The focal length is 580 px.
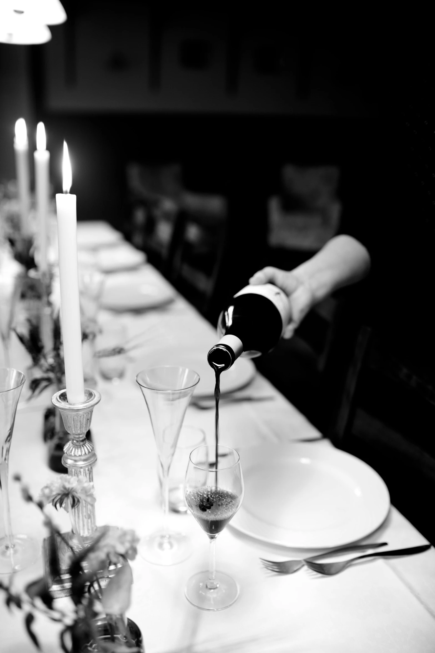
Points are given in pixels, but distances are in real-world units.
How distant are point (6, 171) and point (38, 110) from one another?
64 centimetres

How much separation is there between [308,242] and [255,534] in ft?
14.9

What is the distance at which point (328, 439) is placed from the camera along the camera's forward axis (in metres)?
1.16

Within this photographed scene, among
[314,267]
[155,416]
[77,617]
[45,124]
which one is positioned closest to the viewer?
[77,617]

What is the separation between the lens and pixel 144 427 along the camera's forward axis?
1.15m

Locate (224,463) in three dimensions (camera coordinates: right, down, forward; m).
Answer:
(0.01, 0.18, 0.77)

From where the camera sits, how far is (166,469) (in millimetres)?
835

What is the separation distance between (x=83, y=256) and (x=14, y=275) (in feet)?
2.03

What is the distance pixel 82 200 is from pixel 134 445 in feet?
16.6

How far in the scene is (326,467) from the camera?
101 centimetres

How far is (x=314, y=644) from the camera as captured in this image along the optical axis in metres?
0.67

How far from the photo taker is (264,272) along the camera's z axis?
119 cm

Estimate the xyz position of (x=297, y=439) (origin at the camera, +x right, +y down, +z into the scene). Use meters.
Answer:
(0.15, 0.22, 1.12)

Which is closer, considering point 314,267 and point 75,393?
point 75,393

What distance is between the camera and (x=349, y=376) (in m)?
1.26

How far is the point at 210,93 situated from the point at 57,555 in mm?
5825

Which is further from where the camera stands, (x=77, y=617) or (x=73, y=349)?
(x=73, y=349)

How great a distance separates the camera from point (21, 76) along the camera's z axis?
17.2 ft

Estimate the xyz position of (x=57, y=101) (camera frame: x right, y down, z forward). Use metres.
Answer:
(-1.47, -2.07, 5.37)

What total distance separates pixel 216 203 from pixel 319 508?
4253 mm

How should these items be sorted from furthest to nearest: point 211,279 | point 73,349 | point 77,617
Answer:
point 211,279 > point 73,349 > point 77,617

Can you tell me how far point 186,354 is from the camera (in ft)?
4.85
